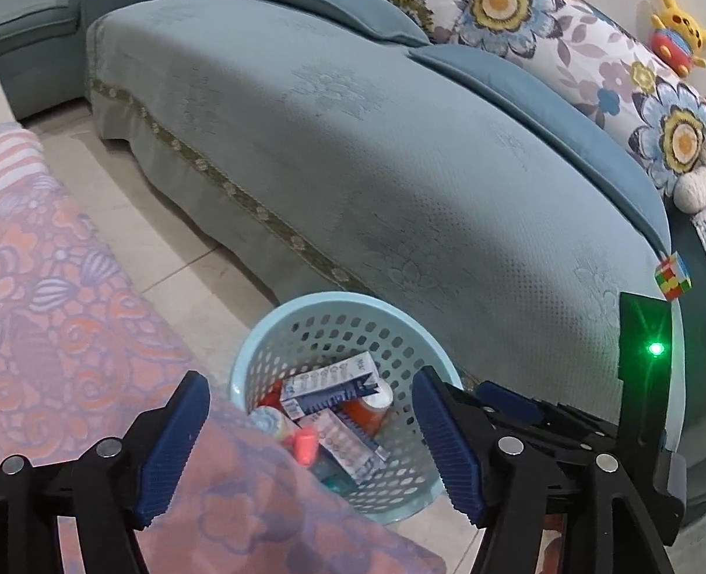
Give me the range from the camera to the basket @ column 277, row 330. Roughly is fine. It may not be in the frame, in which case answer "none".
39 cm
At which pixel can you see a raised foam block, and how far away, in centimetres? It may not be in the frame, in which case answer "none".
none
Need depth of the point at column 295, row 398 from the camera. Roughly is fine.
45 cm
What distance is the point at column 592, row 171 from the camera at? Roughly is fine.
56 cm
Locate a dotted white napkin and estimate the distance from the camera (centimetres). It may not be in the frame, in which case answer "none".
none
